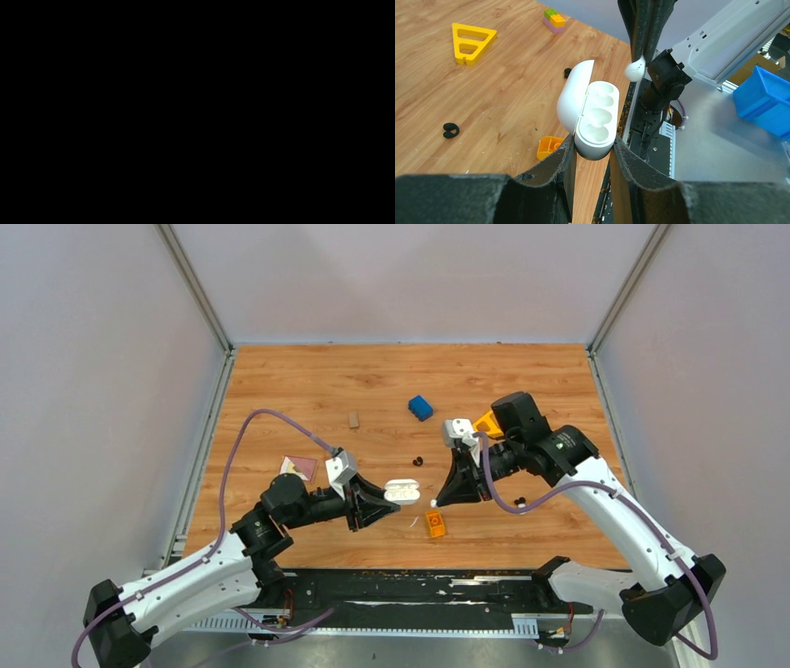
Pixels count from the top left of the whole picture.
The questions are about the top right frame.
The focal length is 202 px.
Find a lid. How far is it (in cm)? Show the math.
Location: (573, 95)
Opposite edges: (562, 90), (584, 97)
Apparent size = √((584 - 562)² + (97 - 90)²) = 23 px
Actual size ≈ 1.4 cm
Distance = focal length · actual size / apparent size = 202 · 1.4 / 23 = 12.3 cm
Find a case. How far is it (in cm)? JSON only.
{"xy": [596, 117], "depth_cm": 12.3}
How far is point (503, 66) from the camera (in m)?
0.460
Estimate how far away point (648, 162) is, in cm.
42.3
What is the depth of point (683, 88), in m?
0.427
